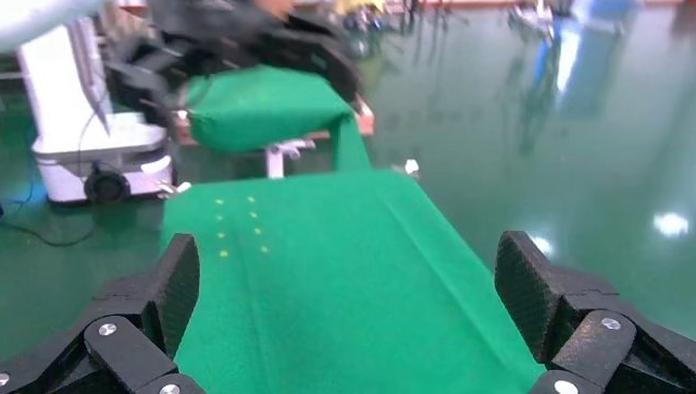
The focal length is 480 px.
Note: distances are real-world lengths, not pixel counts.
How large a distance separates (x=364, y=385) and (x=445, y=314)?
0.191 metres

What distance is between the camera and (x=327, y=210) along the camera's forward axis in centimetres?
99.6

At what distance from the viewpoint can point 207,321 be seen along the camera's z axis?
2.327 feet

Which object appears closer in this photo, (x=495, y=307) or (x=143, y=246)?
(x=495, y=307)

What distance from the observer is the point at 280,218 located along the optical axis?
965 mm

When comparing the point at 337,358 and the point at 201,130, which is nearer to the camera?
the point at 337,358

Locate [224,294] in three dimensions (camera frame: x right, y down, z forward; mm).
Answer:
(-203, 160, 762)

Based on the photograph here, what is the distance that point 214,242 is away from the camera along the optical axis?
87.8cm

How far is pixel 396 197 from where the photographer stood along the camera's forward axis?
105.6 cm

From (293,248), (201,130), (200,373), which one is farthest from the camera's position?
(201,130)

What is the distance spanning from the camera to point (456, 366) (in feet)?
2.184

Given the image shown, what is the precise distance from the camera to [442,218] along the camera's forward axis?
0.994 meters

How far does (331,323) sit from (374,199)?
0.380m

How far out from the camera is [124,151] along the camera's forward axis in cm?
186.8

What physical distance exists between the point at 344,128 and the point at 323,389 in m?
1.101

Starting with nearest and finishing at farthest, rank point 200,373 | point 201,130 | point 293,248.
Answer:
point 200,373 → point 293,248 → point 201,130

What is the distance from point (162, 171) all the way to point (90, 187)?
0.298 metres

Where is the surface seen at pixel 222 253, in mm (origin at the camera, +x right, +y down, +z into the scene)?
(-231, 103, 853)

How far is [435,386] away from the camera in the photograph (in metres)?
0.636

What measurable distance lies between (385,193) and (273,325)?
0.458 meters

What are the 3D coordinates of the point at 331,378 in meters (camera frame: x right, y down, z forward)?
(-0.024, 0.249, 0.640)

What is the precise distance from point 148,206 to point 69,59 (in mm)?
648

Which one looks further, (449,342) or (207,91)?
(207,91)
